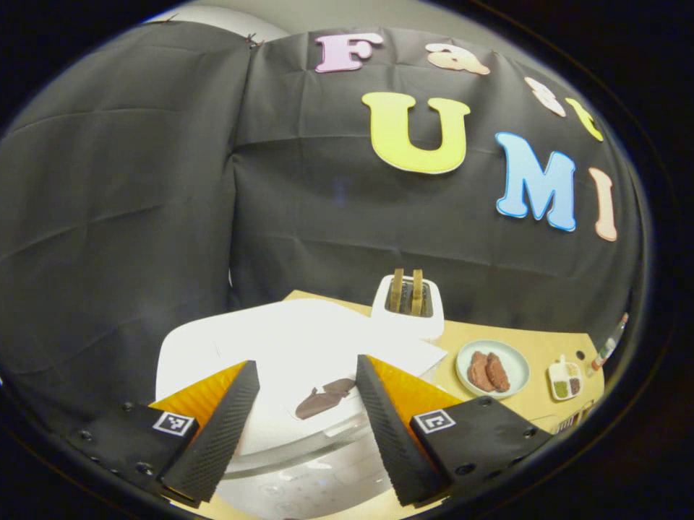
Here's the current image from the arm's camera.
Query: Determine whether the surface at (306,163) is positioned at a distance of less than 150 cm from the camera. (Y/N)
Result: Y
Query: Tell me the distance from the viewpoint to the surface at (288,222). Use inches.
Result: 28.7 in
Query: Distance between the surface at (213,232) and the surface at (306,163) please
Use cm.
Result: 42.7 cm
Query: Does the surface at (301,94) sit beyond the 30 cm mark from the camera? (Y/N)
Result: Y
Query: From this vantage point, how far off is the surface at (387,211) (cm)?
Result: 65.1 cm
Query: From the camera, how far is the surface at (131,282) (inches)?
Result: 18.5 in
